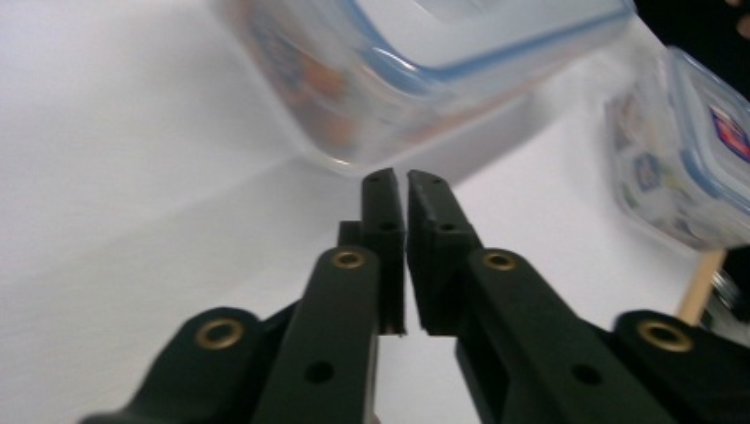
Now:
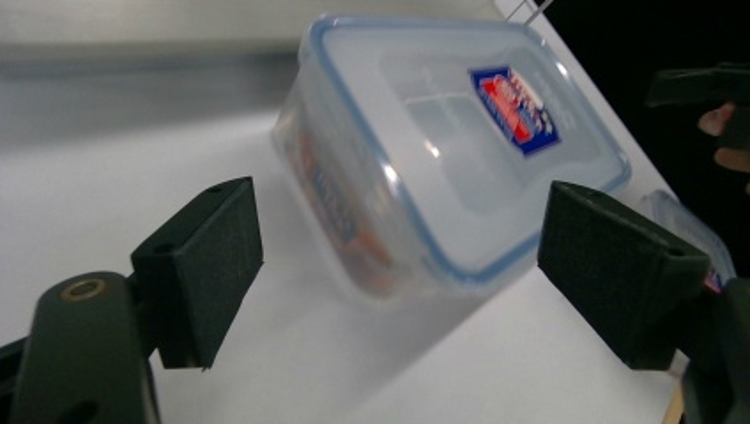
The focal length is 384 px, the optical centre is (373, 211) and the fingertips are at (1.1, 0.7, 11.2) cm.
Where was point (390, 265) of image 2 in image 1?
[341, 95]
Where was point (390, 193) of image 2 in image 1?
out of view
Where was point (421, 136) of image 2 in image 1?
out of view
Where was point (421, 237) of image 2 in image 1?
[354, 21]
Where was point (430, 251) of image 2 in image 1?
[365, 34]
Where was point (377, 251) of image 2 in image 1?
[324, 83]
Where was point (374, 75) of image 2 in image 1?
out of view
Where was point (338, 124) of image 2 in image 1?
out of view
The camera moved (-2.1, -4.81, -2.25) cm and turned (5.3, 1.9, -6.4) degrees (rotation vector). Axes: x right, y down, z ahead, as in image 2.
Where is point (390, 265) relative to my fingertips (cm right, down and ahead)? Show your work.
Same point in image 1: (341, 95)
Lens distortion: small
With the camera's turn undone = (341, 95) rotated by (-5.3, -1.9, 6.4) degrees = (340, 129)
Shift in y = 129 - 265 = -136 px
Pixels from centre = 129 - 211 = -82 px
Depth = (focal length * move down - pixels from centre * move ahead) / shift = (384 * (-4.81) - (-82) * (-2.25)) / (-136) = (-1847.04 - 184.5) / (-136) = -2031.54 / (-136) = 14.9 cm
Right of the camera = (x - centre x) * depth / focal length = (390 - 373) * 14.9 / 384 = 0.7 cm
Down from the camera = (y - centre y) * depth / focal length = (265 - 211) * 14.9 / 384 = 2.1 cm
From the fingertips = (right, down, depth) - fingertips = (0.7, 2.1, 14.9) - (1.1, 0.7, 11.2) = (-0.4, 1.4, 3.7) cm
Between the fingers? no
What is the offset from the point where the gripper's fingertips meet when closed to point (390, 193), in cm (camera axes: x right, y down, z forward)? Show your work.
Same point in image 1: out of view, so can't triangulate
Estimated depth: about 13.2 cm
Right of the camera = (x - centre x) * depth / focal length = (390 - 373) * 13.2 / 384 = 0.6 cm
Down from the camera = (y - centre y) * depth / focal length = (193 - 211) * 13.2 / 384 = -0.6 cm
From the fingertips = (right, down, depth) - fingertips = (0.6, -0.6, 13.2) - (1.1, 0.7, 11.2) = (-0.5, -1.3, 2.0) cm
Between the fingers? no
